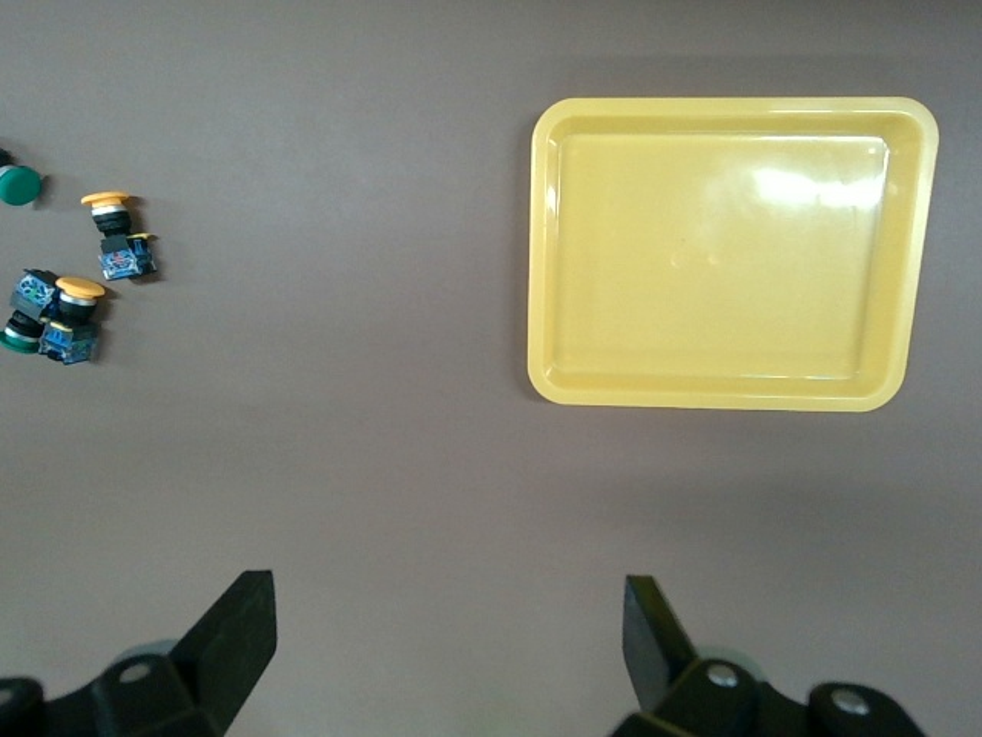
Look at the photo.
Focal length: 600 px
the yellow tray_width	32.8 cm
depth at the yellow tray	53.5 cm
